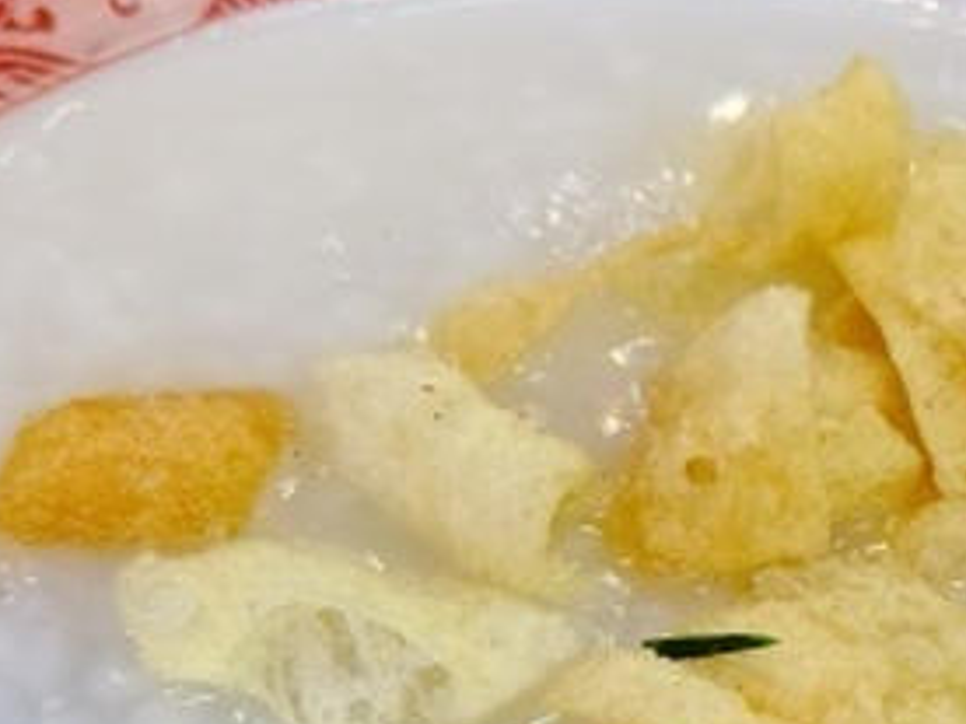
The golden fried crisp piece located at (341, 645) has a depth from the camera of 309 millimeters.
